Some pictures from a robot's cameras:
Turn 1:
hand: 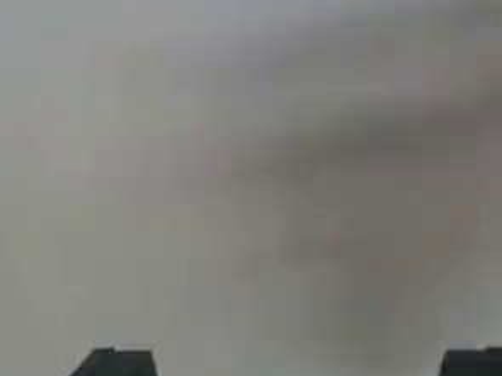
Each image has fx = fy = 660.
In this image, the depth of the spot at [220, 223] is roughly 576 mm.
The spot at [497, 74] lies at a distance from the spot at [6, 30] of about 381 mm.
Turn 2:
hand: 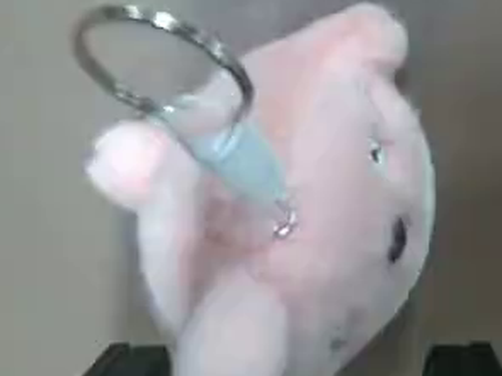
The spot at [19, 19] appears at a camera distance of 205 mm.
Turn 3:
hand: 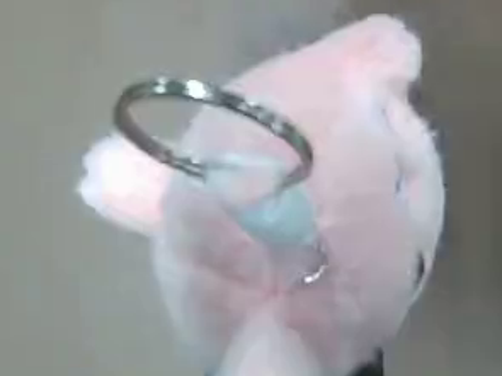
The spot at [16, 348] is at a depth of 423 mm.
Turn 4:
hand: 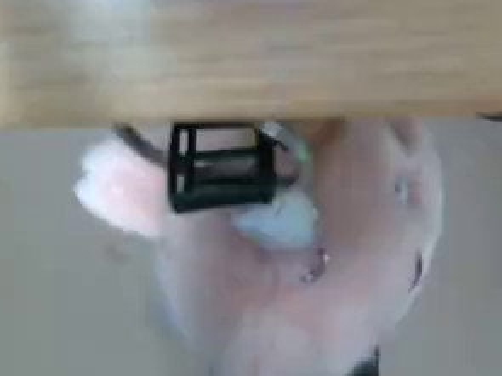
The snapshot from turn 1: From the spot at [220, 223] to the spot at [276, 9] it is 189 mm.
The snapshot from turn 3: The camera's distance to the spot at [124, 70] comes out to 414 mm.
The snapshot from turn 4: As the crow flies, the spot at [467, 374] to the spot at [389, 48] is 477 mm.
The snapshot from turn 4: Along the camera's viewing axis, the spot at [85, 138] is 431 mm out.
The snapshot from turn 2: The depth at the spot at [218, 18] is 198 mm.
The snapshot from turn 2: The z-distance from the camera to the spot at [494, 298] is 202 mm.
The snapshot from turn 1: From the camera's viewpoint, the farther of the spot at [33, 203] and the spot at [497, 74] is the spot at [33, 203].
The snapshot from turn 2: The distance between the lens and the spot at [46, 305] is 220 mm.
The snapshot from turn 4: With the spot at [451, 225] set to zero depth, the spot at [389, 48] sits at -371 mm.
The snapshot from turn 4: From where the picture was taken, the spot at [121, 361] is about 511 mm away.
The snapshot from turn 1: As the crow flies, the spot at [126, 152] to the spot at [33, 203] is 95 mm.
